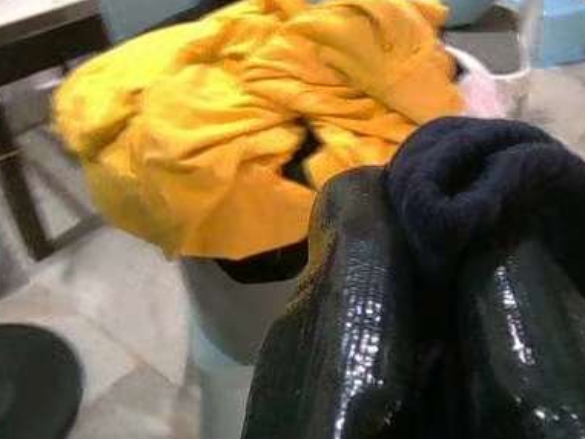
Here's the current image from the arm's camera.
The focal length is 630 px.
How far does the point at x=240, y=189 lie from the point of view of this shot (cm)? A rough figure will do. 44 cm
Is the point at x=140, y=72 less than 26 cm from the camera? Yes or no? no
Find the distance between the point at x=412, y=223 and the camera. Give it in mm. 70 mm
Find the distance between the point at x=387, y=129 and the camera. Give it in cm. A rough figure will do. 47 cm
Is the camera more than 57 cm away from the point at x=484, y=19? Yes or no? yes
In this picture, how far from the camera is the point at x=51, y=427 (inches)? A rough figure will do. 38 in
